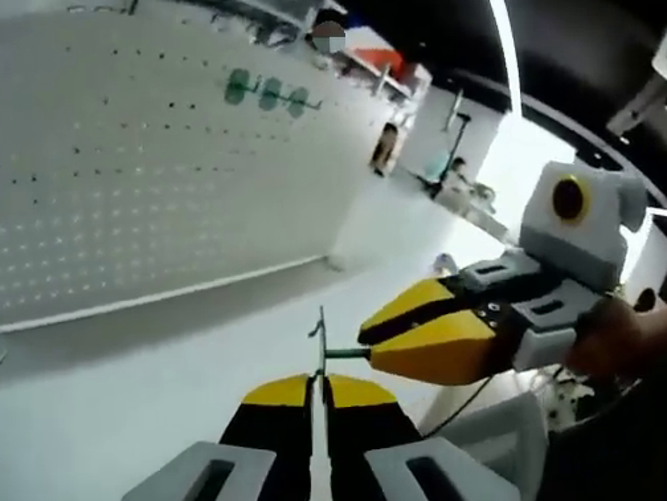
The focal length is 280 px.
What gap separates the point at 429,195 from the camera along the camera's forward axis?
2089 millimetres

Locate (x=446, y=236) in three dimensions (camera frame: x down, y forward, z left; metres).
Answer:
(-0.063, 1.252, -0.535)

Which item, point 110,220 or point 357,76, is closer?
point 110,220

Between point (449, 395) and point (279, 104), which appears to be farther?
point (449, 395)

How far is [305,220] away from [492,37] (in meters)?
3.928

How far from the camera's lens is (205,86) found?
0.814 feet

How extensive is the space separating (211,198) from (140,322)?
20.2cm

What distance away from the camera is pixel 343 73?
3.132 meters

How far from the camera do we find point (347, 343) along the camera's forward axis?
1.465 ft

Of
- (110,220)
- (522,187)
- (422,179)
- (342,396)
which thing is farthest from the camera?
(522,187)

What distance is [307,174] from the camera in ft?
1.510

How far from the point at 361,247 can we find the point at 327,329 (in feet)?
1.218

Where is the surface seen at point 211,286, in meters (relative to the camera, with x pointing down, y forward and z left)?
(0.062, 0.435, 0.203)

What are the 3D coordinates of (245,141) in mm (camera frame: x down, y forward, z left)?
(-142, 333, 113)

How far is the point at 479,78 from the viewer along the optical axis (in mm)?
3788

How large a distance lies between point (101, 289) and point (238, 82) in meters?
0.319

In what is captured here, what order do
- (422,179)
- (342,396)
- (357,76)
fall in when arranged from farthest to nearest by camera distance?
(357,76)
(422,179)
(342,396)

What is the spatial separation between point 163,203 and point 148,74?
157 millimetres

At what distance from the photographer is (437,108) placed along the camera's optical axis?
4.705 metres

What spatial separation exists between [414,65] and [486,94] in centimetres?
171.7

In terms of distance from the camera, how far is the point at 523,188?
14.006 ft

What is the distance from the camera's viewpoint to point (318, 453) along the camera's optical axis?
0.265 meters

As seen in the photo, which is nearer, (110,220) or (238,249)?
(110,220)
